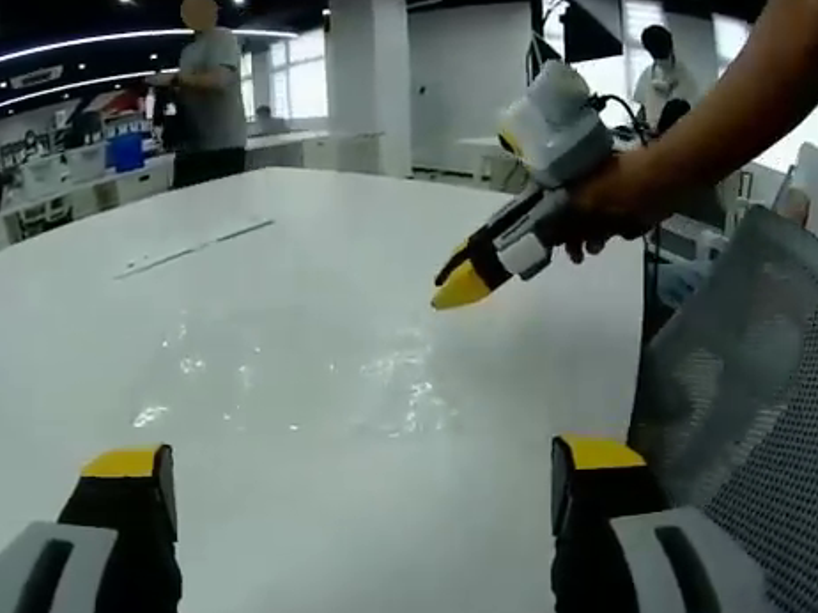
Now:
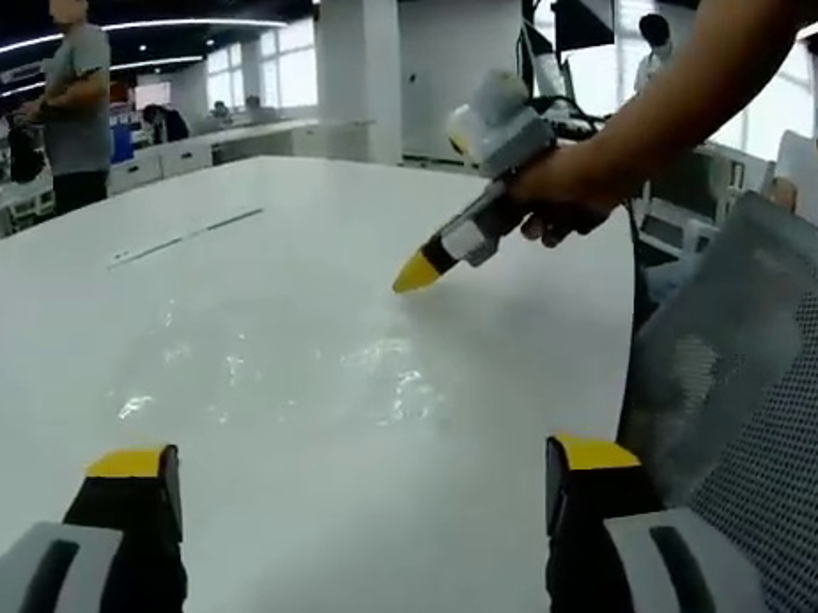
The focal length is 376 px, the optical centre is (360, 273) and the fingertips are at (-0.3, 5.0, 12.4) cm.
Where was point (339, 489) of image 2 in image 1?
[350, 499]
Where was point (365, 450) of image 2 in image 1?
[378, 461]
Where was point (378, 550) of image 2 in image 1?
[387, 559]
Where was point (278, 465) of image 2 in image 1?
[290, 474]
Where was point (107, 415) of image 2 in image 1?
[117, 423]
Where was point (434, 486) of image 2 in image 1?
[445, 496]
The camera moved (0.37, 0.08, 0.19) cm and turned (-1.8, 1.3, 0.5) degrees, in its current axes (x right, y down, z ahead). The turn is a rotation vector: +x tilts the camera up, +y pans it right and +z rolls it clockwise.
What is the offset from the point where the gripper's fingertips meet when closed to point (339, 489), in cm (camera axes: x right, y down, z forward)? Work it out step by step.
In image 1: (350, 499)
Lens distortion: too large to triangulate
Depth by eye ≈ 17.5 cm
Right of the camera ≈ -1.1 cm
Down from the camera ≈ 11.4 cm
From the fingertips = (right, down, depth) − fingertips = (-1.1, 11.4, 17.5) − (-0.3, 5.0, 12.4) = (-0.8, 6.4, 5.1) cm
Would closing now pinch that exact spot? no
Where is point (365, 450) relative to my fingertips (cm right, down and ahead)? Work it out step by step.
In image 1: (378, 461)
Lens distortion: too large to triangulate
Depth by eye ≈ 19.9 cm
Right of the camera ≈ 0.3 cm
Down from the camera ≈ 10.2 cm
From the fingertips = (right, down, depth) − fingertips = (0.3, 10.2, 19.9) − (-0.3, 5.0, 12.4) = (0.6, 5.2, 7.5) cm
Would closing now pinch that exact spot? no
